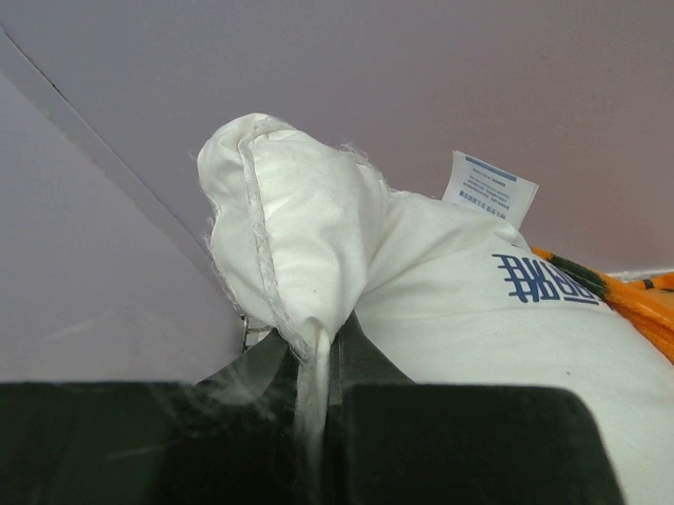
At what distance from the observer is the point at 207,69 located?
1.145 feet

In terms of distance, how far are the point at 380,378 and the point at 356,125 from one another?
35.1 centimetres

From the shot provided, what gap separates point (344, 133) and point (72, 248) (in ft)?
0.883

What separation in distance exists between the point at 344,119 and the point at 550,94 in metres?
0.186

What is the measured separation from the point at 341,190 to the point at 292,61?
10.56 inches

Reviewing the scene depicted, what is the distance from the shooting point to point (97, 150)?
1.298ft

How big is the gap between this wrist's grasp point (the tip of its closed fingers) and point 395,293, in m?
0.034

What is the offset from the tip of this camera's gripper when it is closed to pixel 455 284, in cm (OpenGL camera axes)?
(5.5, 0.7, -2.4)

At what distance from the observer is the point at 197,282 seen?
0.559 m

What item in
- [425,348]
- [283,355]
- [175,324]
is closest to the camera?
[283,355]

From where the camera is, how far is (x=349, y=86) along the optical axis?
361mm

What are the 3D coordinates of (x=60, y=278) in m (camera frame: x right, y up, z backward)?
(-0.236, -0.017, -0.343)

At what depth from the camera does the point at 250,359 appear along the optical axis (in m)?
0.090

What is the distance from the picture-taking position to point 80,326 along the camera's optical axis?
35.8 cm

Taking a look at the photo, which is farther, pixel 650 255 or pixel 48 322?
pixel 650 255

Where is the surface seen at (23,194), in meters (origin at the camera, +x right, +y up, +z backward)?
(-0.249, 0.050, -0.320)

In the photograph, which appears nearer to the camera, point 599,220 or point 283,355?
point 283,355

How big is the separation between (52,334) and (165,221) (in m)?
0.196

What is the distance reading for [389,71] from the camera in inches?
13.74

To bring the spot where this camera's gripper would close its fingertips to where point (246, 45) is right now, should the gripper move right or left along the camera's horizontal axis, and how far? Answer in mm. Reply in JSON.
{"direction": "left", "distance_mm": 69}

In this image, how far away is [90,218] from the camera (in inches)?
15.13

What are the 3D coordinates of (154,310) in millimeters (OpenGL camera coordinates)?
(-209, -59, -459)

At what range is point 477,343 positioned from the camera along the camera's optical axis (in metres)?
0.158

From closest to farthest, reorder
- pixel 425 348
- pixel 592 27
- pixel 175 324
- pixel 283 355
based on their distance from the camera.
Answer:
pixel 283 355 < pixel 425 348 < pixel 592 27 < pixel 175 324

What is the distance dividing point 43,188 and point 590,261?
2.184ft

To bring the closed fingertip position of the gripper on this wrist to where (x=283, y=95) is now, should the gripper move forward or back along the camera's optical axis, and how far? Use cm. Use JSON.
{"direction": "forward", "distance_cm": 21.9}
